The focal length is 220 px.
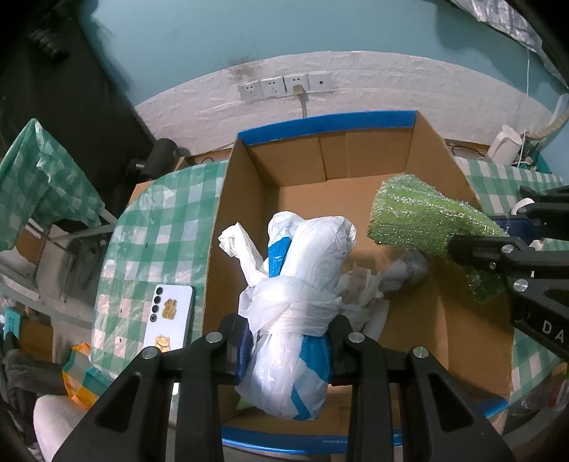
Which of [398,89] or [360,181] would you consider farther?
[398,89]

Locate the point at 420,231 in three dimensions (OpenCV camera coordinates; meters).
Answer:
(0.082, -0.005, 0.113)

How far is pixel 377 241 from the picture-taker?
13.7 cm

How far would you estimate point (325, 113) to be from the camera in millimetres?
735

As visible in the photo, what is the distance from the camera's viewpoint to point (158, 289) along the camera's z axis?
290 mm

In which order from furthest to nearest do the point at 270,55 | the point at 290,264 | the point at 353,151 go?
the point at 270,55 > the point at 353,151 > the point at 290,264

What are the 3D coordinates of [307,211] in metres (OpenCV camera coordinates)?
(0.033, -0.038, 0.294)

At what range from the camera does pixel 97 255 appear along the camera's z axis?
0.849 m

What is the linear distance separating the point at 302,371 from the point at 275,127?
0.241m

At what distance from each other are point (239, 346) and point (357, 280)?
141 mm

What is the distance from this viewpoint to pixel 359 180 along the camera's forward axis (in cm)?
29.6

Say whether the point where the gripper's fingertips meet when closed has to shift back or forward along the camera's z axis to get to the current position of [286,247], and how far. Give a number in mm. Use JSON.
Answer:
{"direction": "back", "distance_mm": 31}

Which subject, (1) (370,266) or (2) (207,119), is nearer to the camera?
(1) (370,266)

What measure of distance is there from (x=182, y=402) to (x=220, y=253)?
0.466 feet

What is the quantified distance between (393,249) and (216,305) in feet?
0.679

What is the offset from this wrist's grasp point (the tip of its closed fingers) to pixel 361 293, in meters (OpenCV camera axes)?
(0.071, 0.014, 0.054)

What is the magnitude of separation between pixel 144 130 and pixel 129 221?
2.365 ft

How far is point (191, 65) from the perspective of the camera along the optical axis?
0.547 m

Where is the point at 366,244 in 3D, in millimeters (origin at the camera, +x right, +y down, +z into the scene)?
(101, 6, 253)

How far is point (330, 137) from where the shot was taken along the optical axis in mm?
240

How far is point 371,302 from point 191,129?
3.187 ft

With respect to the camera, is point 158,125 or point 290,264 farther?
point 158,125

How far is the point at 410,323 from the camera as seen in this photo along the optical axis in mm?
197

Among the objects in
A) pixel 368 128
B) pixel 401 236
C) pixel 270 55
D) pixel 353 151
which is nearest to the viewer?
pixel 401 236

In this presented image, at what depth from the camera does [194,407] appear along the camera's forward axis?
43 mm

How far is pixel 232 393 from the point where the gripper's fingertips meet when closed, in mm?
108

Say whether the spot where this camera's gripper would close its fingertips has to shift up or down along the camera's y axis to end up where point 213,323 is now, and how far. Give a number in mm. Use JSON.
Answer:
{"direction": "down", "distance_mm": 28}
